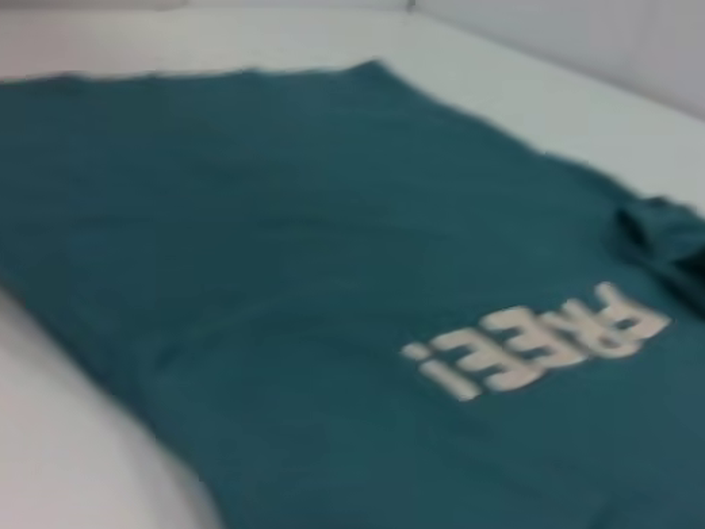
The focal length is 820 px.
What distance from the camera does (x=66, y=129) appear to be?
62.0cm

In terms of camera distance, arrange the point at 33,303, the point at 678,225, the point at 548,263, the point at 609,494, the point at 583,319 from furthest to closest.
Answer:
the point at 678,225 > the point at 548,263 > the point at 583,319 > the point at 33,303 > the point at 609,494

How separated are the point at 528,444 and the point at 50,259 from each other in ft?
0.881

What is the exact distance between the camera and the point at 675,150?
84.1cm

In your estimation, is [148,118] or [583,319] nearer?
[583,319]

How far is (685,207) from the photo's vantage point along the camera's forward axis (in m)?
0.654

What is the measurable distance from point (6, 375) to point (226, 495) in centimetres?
12.1

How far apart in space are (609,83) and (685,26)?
11.5 centimetres

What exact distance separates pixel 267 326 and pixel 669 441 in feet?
0.654

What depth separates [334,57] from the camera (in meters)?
0.971

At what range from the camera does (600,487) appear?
0.350m

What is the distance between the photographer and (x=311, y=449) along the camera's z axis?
13.34 inches

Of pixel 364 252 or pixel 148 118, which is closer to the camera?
pixel 364 252

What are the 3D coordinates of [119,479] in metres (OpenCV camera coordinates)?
(-0.090, 0.083, 0.313)

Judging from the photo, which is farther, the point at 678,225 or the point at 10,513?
the point at 678,225

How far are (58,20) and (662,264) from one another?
2.249ft

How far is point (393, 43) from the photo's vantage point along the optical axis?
42.50 inches

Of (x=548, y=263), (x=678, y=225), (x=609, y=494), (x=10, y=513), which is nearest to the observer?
(x=10, y=513)

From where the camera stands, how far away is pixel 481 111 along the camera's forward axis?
0.861 meters

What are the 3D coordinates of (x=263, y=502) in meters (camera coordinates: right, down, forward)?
(-0.034, 0.090, 0.308)

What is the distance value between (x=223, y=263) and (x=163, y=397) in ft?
0.438

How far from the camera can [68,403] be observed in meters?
0.347

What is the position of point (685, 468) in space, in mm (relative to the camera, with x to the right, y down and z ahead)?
(147, 91, 372)
